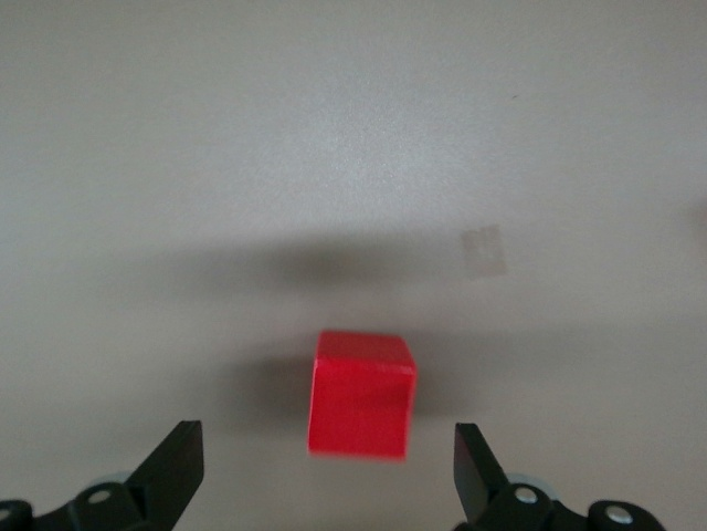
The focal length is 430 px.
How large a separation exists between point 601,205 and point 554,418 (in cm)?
13.5

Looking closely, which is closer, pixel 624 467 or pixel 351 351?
pixel 351 351

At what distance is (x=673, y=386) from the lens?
270mm

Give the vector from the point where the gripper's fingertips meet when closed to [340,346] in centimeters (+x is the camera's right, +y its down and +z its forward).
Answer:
(0.2, -2.2, 5.9)

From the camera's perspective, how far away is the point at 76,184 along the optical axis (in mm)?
235

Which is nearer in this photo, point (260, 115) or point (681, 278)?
point (260, 115)

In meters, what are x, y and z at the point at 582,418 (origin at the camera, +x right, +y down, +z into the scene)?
(0.144, 0.094, 0.271)

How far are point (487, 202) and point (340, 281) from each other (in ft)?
0.315

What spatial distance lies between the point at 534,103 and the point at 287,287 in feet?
0.571

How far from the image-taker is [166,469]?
0.121 m

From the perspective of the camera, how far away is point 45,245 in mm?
239

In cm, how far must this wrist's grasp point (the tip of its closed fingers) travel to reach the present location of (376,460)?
12.1

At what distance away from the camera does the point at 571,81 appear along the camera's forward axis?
0.238 metres

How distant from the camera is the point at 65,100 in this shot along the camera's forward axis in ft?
0.749

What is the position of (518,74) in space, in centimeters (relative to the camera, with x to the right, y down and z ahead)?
(9.0, -10.9, 23.6)

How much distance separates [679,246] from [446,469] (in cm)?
19.8

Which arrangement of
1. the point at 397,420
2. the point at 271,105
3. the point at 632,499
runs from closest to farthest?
the point at 397,420, the point at 271,105, the point at 632,499

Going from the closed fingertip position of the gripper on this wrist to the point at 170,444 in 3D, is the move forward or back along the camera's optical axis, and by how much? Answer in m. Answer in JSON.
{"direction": "back", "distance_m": 0.035}

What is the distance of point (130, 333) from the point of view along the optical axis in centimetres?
24.9

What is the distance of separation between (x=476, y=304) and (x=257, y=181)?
146mm

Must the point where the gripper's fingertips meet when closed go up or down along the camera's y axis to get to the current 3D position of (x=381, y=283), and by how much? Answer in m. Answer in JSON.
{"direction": "up", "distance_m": 0.054}

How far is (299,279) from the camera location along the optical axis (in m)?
0.249

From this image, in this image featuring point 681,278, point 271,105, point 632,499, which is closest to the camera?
point 271,105

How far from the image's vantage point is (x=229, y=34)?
22.7 cm

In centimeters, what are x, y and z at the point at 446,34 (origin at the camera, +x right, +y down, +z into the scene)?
(4.9, -12.8, 23.2)

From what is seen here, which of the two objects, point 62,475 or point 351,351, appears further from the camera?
point 62,475

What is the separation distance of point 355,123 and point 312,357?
0.138 meters
